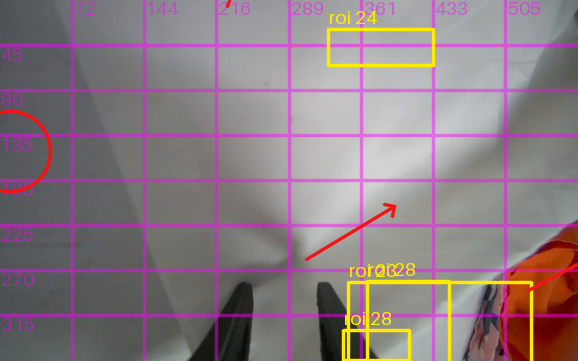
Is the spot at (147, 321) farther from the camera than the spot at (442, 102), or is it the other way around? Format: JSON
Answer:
{"value": "spot at (442, 102)"}
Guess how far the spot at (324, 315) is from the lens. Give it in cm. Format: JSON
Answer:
{"value_cm": 8.2}
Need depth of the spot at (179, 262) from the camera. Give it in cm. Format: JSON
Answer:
{"value_cm": 8.2}
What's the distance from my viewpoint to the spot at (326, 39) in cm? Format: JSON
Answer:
{"value_cm": 8.9}
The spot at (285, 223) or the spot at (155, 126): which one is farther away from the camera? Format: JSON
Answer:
{"value": "spot at (285, 223)"}
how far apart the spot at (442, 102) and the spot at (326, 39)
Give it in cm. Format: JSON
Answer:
{"value_cm": 8.9}
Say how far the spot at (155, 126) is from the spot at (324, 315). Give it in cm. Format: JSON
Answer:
{"value_cm": 9.3}
